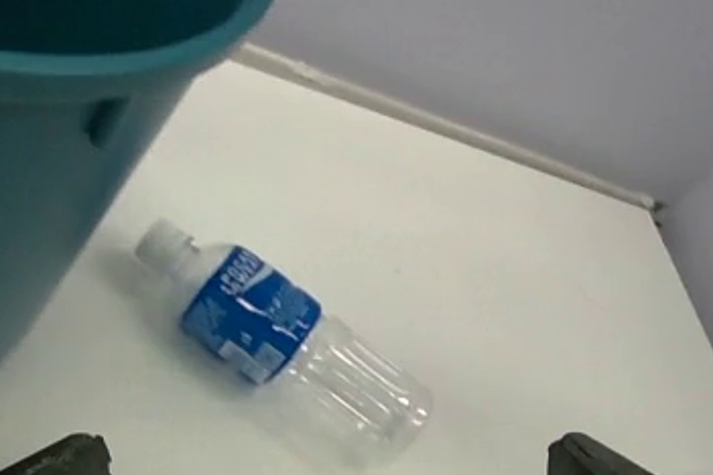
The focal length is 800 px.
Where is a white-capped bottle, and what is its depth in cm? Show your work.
Location: (338, 398)
Edges: (141, 239), (399, 450)
Size in the image = √((399 - 141)² + (450 - 239)²) = 333 px
Real size ≈ 22.3 cm
Depth = focal length · real size / size in the image = 800 · 22.3 / 333 = 53.6 cm
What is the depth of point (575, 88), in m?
0.843
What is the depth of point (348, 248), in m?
0.636
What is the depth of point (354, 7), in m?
0.706
